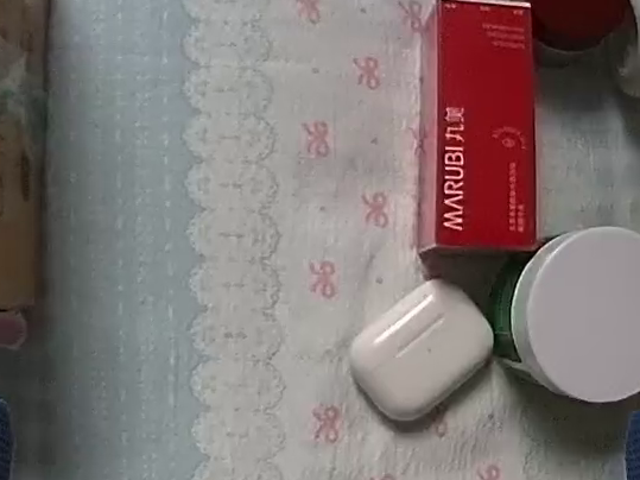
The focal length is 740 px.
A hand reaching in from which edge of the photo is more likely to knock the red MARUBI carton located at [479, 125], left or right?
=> right
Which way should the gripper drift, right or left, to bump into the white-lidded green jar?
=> right
